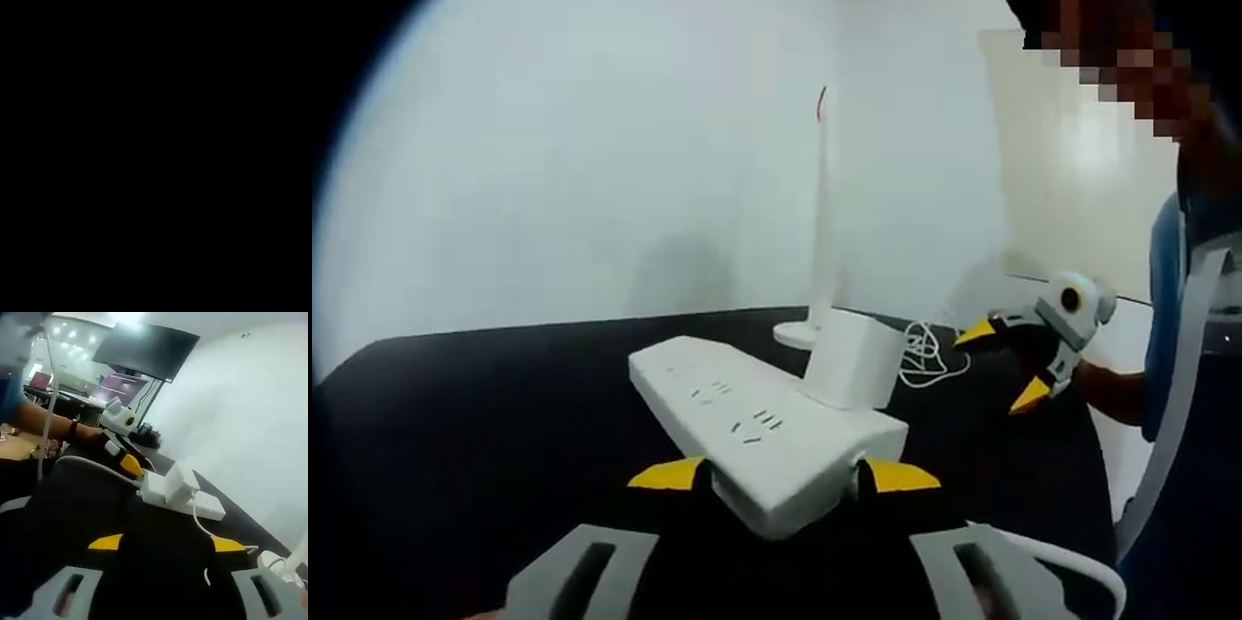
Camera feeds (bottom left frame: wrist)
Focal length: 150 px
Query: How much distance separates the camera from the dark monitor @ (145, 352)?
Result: 64.4 cm
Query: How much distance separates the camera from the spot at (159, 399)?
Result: 227.6 cm
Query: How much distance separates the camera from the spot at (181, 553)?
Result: 15.5 cm
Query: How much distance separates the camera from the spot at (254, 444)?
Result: 61.1 cm
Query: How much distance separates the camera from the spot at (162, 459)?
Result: 68.6 cm
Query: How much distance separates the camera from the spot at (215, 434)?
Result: 89.5 cm
